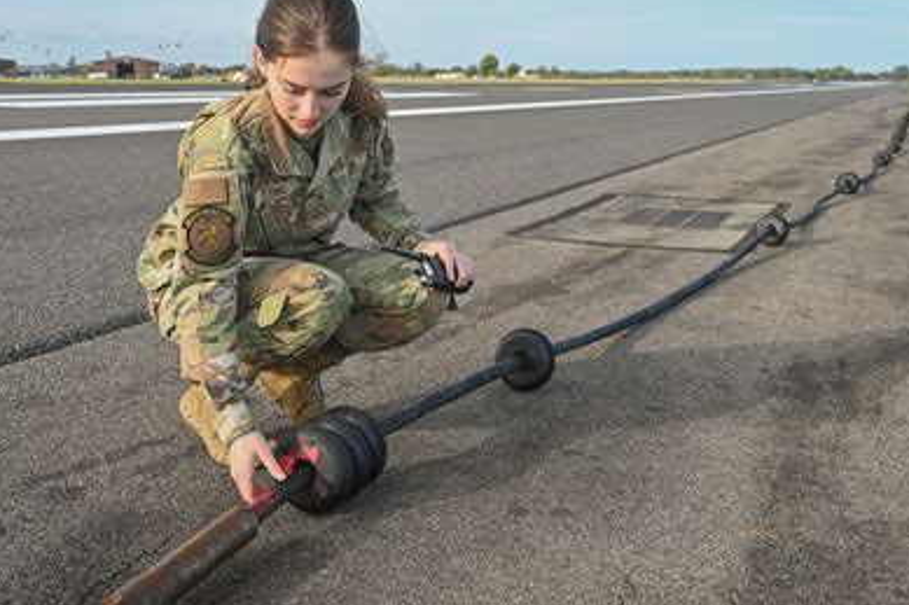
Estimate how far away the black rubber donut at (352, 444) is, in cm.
228.1
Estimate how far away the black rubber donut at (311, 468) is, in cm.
224.8
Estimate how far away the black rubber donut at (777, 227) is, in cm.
592.6
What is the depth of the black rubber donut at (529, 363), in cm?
319.5
